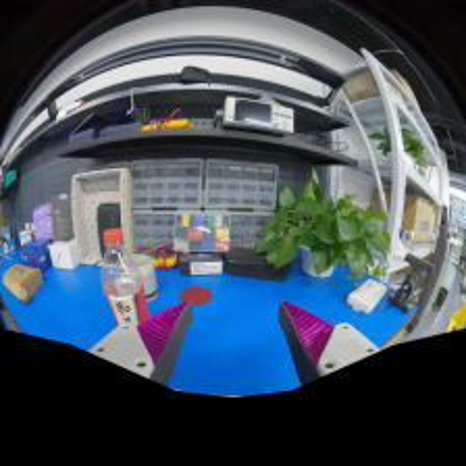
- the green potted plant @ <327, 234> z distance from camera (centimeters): 41.3
